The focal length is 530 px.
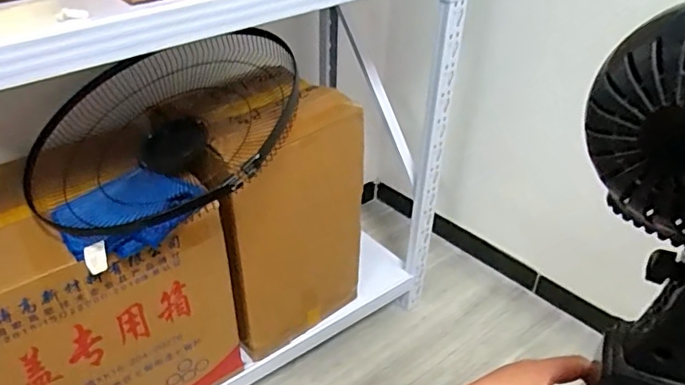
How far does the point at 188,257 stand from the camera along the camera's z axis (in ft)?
2.851

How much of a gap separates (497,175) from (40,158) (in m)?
1.176

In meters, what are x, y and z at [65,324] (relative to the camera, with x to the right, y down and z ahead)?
(-0.429, 0.206, 0.764)

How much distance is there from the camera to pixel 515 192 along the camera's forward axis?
1556 millimetres

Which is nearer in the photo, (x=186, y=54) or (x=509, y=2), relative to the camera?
(x=186, y=54)

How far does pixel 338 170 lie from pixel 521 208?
741mm

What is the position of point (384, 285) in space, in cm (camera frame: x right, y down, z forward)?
(10.4, 23.9, 136.1)

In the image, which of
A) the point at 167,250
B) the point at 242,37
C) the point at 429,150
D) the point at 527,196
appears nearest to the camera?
the point at 167,250

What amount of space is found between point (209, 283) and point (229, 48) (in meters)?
0.445

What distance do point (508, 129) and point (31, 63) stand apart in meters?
1.218

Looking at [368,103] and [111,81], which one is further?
[368,103]

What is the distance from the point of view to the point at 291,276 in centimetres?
106.6

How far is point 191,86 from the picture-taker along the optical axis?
3.427ft

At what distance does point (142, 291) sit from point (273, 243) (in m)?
0.263

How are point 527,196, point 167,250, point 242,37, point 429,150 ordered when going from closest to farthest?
point 167,250 → point 242,37 → point 429,150 → point 527,196

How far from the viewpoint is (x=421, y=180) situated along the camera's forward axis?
1.263 meters

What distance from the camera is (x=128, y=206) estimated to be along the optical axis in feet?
2.658

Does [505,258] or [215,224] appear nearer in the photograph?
[215,224]

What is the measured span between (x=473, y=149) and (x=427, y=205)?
0.330 metres

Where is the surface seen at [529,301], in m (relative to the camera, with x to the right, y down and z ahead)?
(0.526, 0.315, 1.574)

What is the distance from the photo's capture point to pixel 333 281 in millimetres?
1184

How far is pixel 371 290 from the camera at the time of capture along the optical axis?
133.7 cm

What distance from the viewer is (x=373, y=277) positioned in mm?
1356
